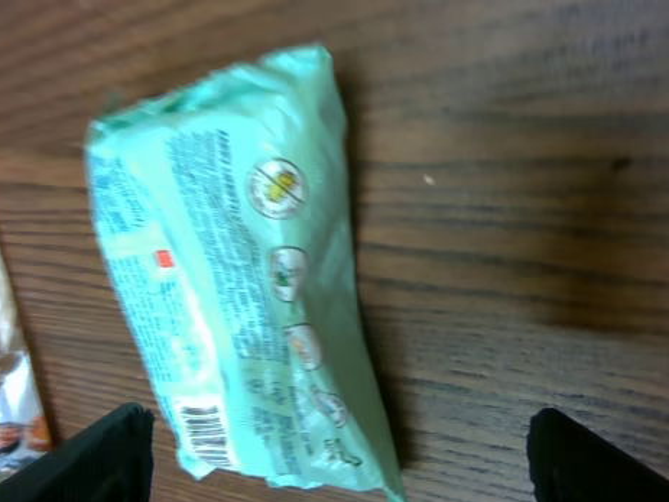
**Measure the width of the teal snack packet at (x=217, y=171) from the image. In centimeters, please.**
approximately 6.4 centimeters

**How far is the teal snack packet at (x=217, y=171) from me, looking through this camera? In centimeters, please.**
approximately 10.5 centimeters

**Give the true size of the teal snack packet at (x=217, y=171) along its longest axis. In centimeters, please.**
approximately 10.7 centimeters

